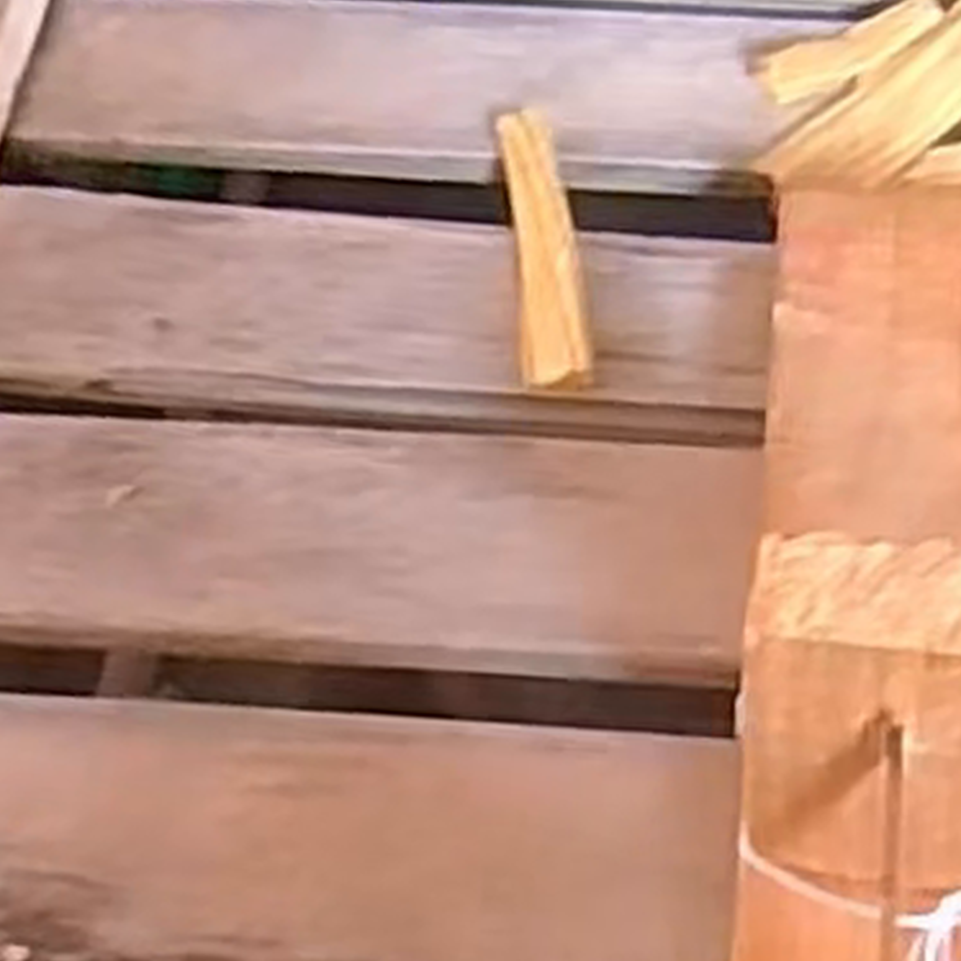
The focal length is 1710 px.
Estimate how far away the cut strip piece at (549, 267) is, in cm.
43.8
